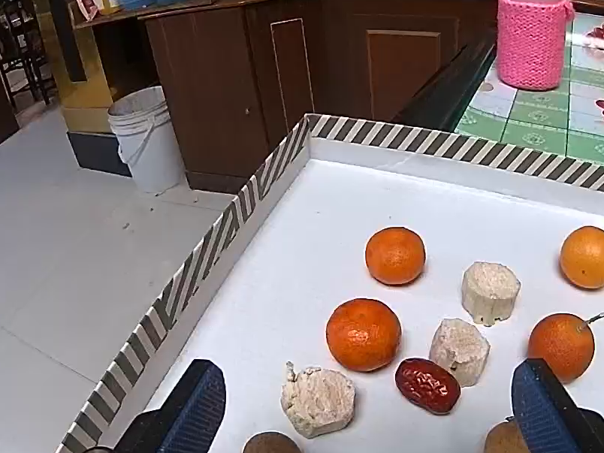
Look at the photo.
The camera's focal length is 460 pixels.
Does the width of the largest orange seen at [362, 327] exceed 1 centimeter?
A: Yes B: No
A
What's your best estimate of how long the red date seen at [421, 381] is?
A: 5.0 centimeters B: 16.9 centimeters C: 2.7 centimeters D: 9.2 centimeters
C
